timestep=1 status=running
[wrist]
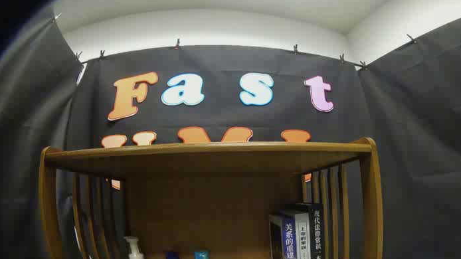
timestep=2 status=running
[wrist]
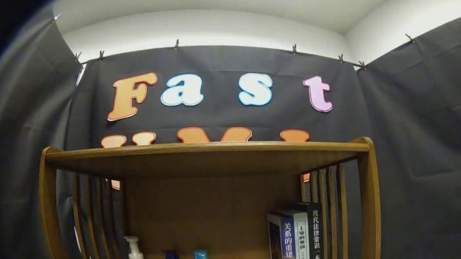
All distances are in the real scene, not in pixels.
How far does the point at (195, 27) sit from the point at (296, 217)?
I get 172.5 cm.
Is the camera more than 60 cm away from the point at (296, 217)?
No
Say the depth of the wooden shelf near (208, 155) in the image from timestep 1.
That's 30.8 cm.
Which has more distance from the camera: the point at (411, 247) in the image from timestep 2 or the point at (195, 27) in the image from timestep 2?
I think the point at (195, 27) in the image from timestep 2.
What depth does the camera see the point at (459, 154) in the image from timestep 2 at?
About 60.2 cm.
